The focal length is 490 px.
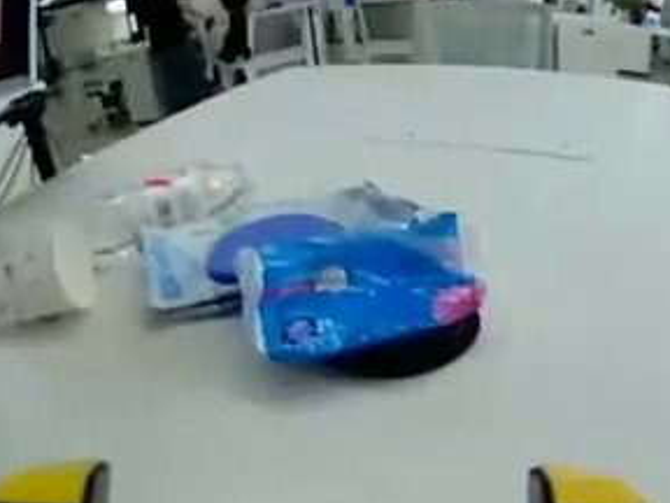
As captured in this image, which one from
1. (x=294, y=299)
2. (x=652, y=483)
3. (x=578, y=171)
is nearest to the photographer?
(x=652, y=483)

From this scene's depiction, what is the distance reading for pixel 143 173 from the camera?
0.61 m

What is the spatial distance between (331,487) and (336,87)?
2.812ft

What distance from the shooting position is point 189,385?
26.9 cm

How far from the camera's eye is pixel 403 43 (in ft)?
8.95

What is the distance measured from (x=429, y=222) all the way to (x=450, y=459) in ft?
0.48

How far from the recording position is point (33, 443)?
22.8 centimetres

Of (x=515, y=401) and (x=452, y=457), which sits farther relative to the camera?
(x=515, y=401)

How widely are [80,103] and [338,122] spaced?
16.049ft

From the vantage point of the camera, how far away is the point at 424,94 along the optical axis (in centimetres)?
82.8

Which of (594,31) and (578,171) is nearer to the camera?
(578,171)

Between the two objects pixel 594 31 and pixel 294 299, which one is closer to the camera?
pixel 294 299

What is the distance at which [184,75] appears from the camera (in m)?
3.56

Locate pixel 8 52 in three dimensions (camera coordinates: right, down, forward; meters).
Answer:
(-0.480, -0.300, 0.561)

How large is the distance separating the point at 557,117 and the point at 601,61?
101.86 inches

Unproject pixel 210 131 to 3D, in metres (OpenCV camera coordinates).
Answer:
(-0.200, -0.195, 0.758)

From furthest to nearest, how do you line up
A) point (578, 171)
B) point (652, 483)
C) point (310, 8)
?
point (310, 8), point (578, 171), point (652, 483)

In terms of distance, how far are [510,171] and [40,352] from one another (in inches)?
18.68

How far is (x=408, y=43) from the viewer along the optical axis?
271.1cm

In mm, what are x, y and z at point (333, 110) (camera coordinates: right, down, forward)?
(0, -231, 780)

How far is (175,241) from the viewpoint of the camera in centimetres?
38.9

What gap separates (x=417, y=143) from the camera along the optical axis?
598 millimetres

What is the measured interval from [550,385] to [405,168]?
331 mm
